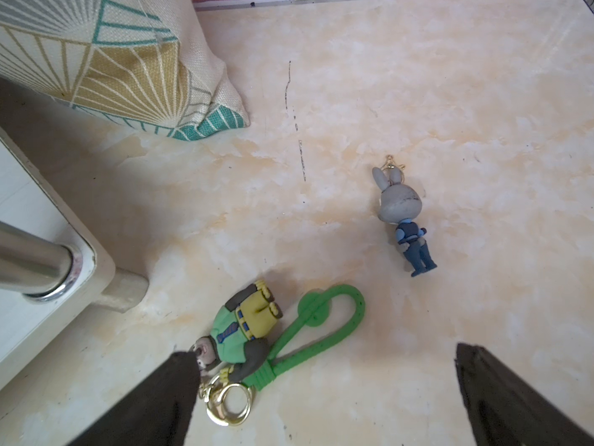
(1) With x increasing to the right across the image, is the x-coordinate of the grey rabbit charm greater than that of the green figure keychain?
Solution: yes
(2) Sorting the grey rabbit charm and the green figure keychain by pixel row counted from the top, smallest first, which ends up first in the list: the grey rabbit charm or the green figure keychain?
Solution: the grey rabbit charm
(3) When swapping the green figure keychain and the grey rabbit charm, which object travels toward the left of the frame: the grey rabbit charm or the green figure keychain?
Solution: the grey rabbit charm
